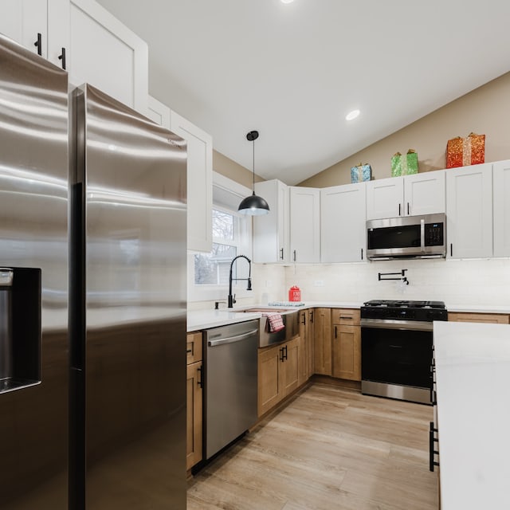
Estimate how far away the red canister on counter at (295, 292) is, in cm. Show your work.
Edge pixels: (294, 285), (294, 302)
Real size ≈ 21.1 cm
Size in pixels = 302 - 285 = 17 px
Focal length ≈ 350 px
Depth = focal length × real size / size in pixels = 350 × 21.1 / 17 = 434.4 cm
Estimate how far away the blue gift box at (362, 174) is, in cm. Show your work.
Edge pixels: (350, 173), (372, 173)
Real size ≈ 26.3 cm
Size in pixels = 372 - 350 = 22 px
Depth = focal length × real size / size in pixels = 350 × 26.3 / 22 = 418.4 cm
